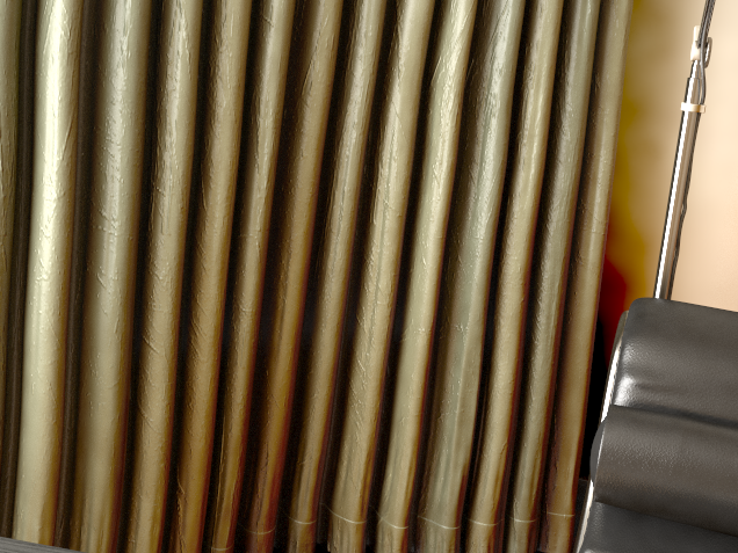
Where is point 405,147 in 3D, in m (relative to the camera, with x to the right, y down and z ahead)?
(0.07, -0.26, 2.03)

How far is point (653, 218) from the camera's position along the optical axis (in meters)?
2.42

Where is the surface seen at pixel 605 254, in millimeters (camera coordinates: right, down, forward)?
(575, -53, 2475)

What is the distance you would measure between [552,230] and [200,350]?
31.0 inches

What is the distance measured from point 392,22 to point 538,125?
1.23 ft

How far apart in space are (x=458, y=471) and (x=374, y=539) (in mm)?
256

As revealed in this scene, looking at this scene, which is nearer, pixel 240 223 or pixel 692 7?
pixel 240 223

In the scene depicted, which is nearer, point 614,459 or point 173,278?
point 614,459

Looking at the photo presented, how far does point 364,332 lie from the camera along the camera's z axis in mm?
2145

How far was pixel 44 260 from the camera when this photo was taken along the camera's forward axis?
67.5 inches

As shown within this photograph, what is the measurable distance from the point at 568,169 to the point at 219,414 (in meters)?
0.87

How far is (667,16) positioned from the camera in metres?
2.31

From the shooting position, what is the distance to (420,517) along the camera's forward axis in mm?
2293

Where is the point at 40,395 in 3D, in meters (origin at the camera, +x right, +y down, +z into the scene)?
(-0.55, 0.20, 1.77)

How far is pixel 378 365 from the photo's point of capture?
2.15m

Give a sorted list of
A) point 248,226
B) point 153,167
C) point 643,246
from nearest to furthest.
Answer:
1. point 153,167
2. point 248,226
3. point 643,246

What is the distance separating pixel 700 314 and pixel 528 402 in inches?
31.0

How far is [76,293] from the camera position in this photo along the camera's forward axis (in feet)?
5.98

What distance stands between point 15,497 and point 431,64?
3.63 ft

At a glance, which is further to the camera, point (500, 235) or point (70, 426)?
point (500, 235)

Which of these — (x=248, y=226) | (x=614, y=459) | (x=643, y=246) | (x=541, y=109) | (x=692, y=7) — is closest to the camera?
(x=614, y=459)

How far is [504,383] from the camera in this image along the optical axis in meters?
2.22

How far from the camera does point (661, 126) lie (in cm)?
237
